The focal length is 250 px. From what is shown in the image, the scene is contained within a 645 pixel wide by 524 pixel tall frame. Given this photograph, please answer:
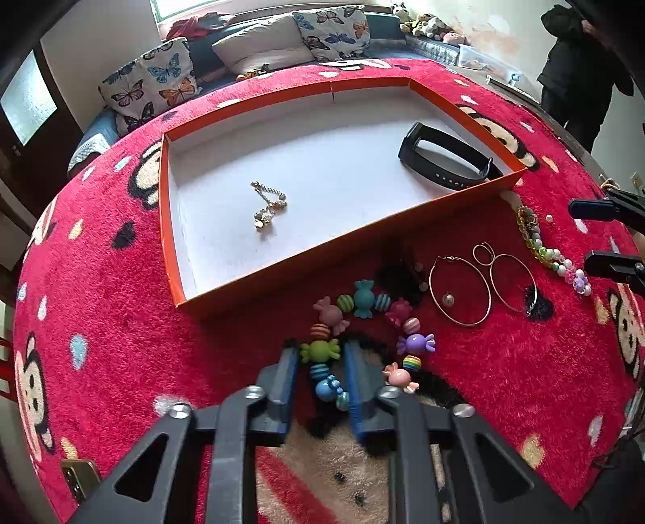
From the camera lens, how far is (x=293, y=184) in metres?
0.17

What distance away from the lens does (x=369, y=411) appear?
0.07 meters

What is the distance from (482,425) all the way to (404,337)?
0.239 ft

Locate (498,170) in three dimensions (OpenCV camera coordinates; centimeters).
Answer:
(15.8, -9.9, 16.6)

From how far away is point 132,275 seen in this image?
14.7 cm

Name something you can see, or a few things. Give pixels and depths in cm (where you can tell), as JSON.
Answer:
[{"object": "black watch band", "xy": [448, 163]}, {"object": "red cartoon-monkey rug", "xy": [121, 323], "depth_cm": 13.3}, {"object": "orange box", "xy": [355, 238], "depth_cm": 12.7}, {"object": "candy-bead bracelet", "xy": [363, 323]}, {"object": "gold chain bracelet", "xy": [268, 206]}, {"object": "pearl bead bracelet", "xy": [552, 254]}]

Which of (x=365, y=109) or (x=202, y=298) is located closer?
(x=202, y=298)

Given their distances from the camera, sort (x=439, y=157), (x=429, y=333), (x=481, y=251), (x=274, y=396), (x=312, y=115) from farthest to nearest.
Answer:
(x=312, y=115), (x=439, y=157), (x=481, y=251), (x=429, y=333), (x=274, y=396)

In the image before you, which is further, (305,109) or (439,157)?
(305,109)

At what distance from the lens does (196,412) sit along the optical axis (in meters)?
0.07

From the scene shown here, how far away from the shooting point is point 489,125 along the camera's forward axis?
231 millimetres

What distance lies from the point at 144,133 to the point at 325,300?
14.37 inches

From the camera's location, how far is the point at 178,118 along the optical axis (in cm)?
24.9

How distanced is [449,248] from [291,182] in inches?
4.81

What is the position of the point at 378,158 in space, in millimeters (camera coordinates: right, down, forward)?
(47, -102, 187)

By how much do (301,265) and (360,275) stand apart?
0.122 ft

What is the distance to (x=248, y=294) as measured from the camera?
127 mm

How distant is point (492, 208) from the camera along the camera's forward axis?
171 millimetres
